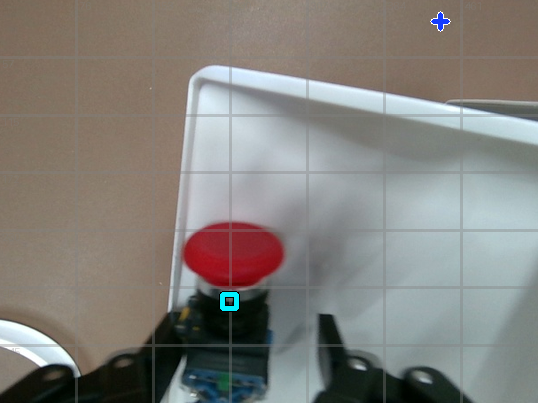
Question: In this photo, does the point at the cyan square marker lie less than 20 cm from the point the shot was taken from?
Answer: Yes.

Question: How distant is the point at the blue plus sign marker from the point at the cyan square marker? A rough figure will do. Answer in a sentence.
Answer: My estimate is 25 cm.

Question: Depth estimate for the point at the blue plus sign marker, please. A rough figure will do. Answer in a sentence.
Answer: It's roughly 25 cm from the lens.

